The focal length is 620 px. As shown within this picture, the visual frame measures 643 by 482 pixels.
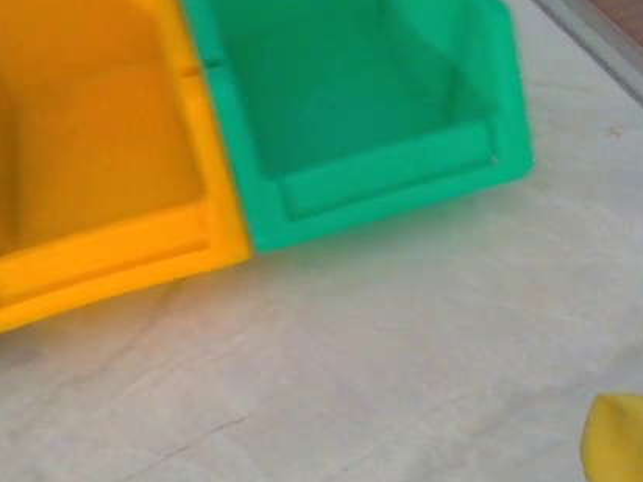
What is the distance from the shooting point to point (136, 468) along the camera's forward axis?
23.4cm

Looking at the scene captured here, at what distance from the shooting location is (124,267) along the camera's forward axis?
0.24 metres

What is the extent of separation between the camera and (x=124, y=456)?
0.776 ft

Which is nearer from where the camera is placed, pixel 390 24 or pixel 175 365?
pixel 175 365

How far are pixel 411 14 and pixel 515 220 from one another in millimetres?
116

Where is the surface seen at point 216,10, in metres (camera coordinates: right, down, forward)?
(-0.060, -0.133, 0.340)

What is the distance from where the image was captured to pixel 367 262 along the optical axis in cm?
27.5

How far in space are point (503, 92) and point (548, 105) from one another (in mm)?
80

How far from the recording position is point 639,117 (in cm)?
30.8

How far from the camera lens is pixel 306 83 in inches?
13.19

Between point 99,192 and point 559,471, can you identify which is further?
point 99,192

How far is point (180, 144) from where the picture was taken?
316 mm

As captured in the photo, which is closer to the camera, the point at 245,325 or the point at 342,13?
the point at 245,325

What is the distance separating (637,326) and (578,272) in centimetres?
3.0

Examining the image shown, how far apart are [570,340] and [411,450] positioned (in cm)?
7.7

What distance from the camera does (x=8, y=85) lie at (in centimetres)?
33.0

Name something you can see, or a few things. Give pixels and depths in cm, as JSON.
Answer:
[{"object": "yellow-orange bin", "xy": [55, 134], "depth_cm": 32.6}]

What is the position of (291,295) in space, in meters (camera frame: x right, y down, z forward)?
(-0.014, 0.023, 0.268)
